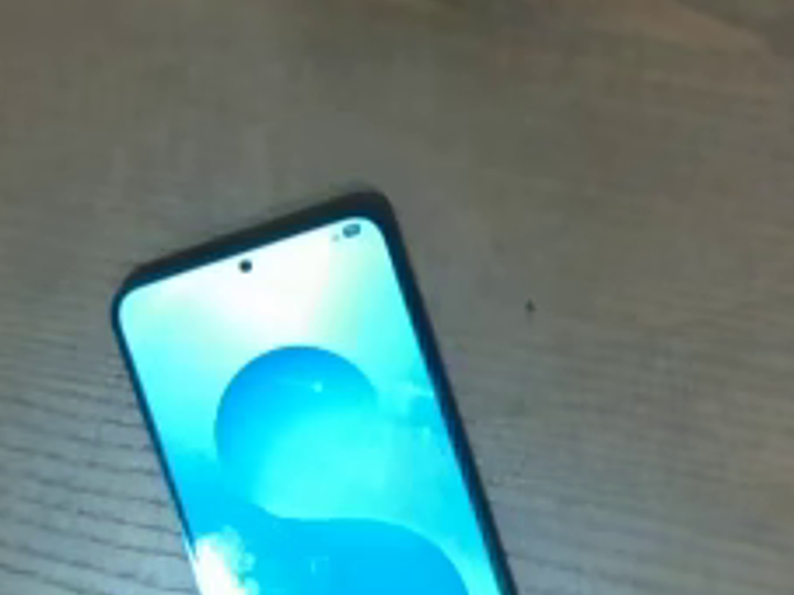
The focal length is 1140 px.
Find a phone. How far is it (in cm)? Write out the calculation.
Location: (295, 400)
Opposite edges: (198, 573), (478, 483)
Size in pixels = √((478 - 198)² + (573 - 483)²) = 294 px
Real size ≈ 7.6 cm
Depth = focal length · real size / size in pixels = 1140 · 7.6 / 294 = 29.5 cm
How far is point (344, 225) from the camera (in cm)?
28.7
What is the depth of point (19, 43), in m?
0.298
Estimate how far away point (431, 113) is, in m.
0.295
